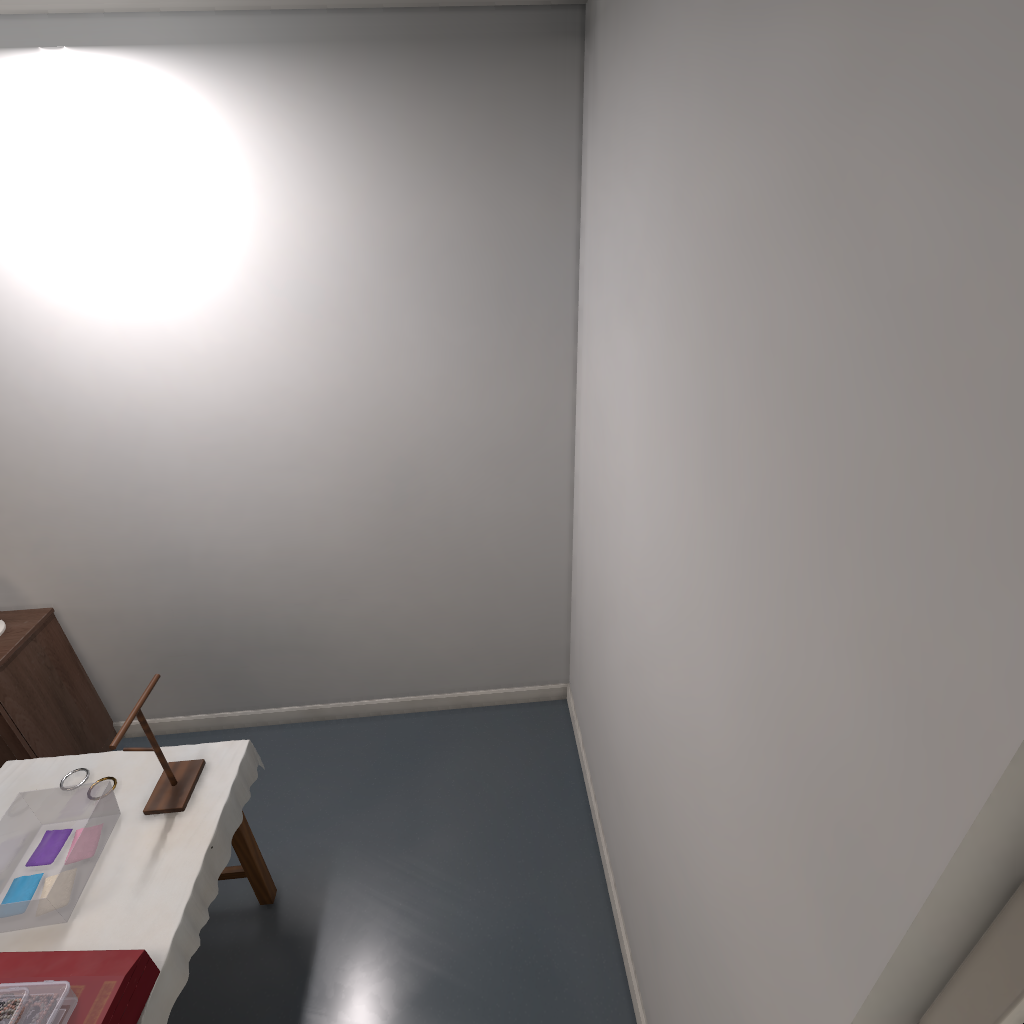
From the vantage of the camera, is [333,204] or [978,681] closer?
[978,681]

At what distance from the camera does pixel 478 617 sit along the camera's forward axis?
2.587 m

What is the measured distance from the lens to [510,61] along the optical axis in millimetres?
1614

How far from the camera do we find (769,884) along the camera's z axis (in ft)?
2.743

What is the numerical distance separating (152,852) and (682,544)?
62.17 inches

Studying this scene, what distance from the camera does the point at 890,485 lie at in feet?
1.755

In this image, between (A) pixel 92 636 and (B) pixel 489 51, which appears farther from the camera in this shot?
(A) pixel 92 636

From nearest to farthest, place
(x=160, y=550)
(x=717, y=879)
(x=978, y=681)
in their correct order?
1. (x=978, y=681)
2. (x=717, y=879)
3. (x=160, y=550)

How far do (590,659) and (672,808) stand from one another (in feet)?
3.027

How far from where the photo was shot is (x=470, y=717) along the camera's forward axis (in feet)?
9.157

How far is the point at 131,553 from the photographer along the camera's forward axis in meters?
2.279

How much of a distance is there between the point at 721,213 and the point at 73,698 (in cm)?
302.6

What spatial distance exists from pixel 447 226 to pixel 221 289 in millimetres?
764

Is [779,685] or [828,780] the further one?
[779,685]

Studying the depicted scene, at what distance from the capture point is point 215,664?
2.592 m

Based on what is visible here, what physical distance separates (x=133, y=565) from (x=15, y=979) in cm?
147.0

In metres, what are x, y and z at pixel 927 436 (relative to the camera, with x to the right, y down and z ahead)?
(0.359, -0.065, 0.487)

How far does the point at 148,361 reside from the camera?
1.927 meters

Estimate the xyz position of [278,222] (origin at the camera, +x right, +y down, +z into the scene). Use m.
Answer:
(-0.728, -0.902, 1.760)

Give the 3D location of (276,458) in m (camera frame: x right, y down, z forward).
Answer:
(-0.890, -0.202, 2.134)

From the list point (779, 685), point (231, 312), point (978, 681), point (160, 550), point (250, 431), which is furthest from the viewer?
point (160, 550)

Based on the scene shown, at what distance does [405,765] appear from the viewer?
2566 mm

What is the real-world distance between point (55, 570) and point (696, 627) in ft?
8.256
